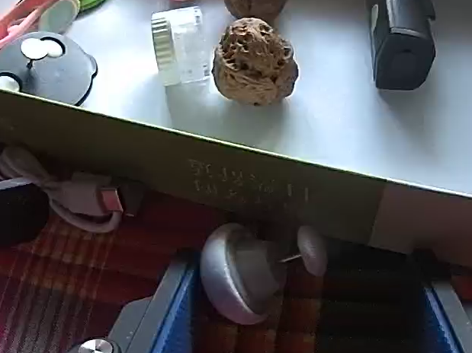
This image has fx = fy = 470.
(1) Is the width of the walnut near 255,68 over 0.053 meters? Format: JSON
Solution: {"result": false}
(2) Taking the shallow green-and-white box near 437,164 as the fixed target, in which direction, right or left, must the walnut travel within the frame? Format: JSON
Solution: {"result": "right"}
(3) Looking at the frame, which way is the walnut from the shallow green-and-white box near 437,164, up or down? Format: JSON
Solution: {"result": "up"}
